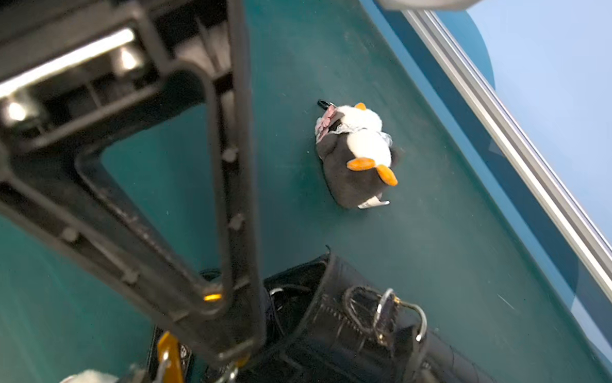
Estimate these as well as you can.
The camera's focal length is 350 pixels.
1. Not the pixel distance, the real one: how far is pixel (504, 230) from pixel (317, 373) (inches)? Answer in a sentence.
The distance is about 19.9 in.
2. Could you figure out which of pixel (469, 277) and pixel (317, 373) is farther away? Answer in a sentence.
That would be pixel (469, 277).
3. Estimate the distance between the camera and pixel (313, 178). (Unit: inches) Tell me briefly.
Approximately 16.5 in.
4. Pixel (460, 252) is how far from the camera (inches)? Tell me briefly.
Looks like 19.3 in.
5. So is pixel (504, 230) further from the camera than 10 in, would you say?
yes
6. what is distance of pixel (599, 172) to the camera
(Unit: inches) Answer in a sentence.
It's about 20.3 in away.
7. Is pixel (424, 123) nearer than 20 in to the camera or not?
no
